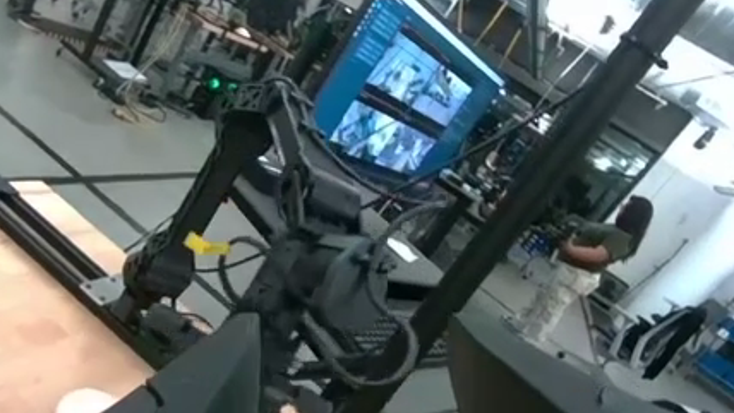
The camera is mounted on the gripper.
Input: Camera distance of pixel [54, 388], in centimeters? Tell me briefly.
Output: From the lens, pixel [54, 388] is about 63.8 cm away.
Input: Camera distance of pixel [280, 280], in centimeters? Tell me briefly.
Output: From the lens, pixel [280, 280] is about 48.2 cm away.
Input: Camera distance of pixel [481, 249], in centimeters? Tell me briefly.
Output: From the lens, pixel [481, 249] is about 62.3 cm away.
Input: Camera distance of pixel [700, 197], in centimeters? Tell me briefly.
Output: From the lens, pixel [700, 197] is about 524.2 cm away.
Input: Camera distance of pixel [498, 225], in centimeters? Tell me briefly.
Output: From the lens, pixel [498, 225] is about 61.8 cm away.
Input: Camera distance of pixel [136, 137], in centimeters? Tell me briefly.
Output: From the lens, pixel [136, 137] is about 383.2 cm away.
